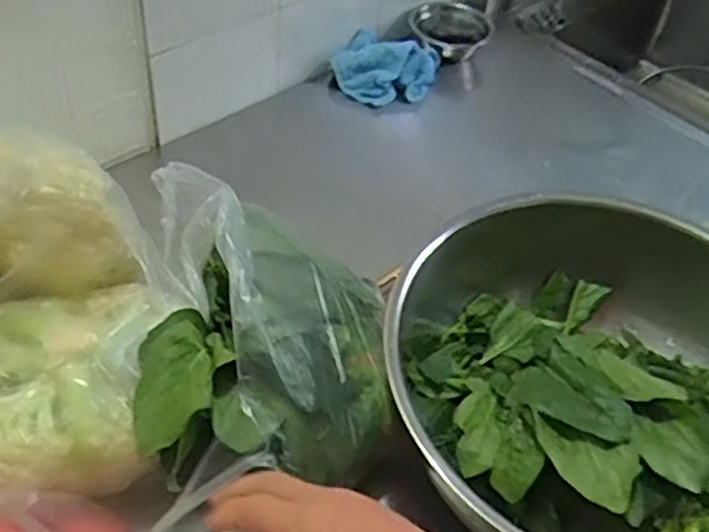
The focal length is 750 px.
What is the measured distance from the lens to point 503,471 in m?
0.566

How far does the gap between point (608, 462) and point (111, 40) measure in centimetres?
66.5

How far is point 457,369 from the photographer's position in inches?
27.64

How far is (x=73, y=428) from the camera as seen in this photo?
22.45 inches

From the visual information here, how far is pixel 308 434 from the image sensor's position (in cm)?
58.5

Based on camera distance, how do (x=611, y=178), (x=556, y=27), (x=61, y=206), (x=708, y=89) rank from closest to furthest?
(x=61, y=206) → (x=611, y=178) → (x=556, y=27) → (x=708, y=89)

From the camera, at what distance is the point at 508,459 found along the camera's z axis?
1.875 feet

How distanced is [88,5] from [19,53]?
0.086 metres

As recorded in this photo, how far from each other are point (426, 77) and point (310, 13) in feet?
0.612

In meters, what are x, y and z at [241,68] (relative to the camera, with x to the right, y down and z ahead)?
(-0.153, -0.267, 1.011)

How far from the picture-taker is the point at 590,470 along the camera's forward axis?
0.544 meters

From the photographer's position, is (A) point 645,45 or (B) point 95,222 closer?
(B) point 95,222

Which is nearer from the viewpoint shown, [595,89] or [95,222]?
[95,222]

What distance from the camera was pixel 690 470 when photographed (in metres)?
0.559

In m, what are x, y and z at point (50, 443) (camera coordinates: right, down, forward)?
(-0.228, 0.133, 0.562)

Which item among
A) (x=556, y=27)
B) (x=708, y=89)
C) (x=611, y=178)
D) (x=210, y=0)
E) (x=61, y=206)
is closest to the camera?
(x=61, y=206)

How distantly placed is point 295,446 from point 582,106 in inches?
30.71

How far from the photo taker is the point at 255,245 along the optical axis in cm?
69.1

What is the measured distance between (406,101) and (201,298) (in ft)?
1.754

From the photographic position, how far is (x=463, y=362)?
27.95 inches

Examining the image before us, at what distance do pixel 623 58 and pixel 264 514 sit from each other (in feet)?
5.067

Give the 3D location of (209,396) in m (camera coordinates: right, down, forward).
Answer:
(-0.111, 0.100, 0.575)

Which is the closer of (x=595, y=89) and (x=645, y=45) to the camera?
(x=595, y=89)
